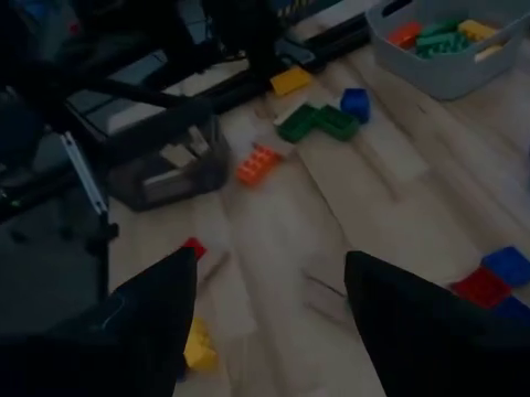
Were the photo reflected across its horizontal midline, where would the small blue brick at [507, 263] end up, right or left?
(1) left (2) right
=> (2) right
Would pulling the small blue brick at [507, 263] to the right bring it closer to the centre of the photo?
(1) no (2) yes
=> (1) no
